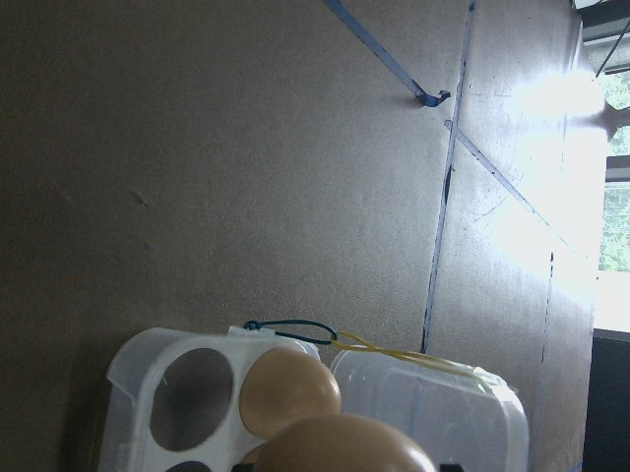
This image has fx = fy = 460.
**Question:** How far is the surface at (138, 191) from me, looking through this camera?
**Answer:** 8.1 inches

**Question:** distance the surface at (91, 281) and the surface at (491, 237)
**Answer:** 17.9 inches

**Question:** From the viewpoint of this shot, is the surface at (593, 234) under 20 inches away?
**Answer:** no

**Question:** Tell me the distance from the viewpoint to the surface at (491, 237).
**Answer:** 21.0 inches

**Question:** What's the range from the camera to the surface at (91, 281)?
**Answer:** 7.5 inches

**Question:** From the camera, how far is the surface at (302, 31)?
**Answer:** 11.1 inches

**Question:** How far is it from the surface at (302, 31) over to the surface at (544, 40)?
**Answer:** 21.5 inches

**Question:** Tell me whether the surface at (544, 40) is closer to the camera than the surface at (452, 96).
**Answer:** no

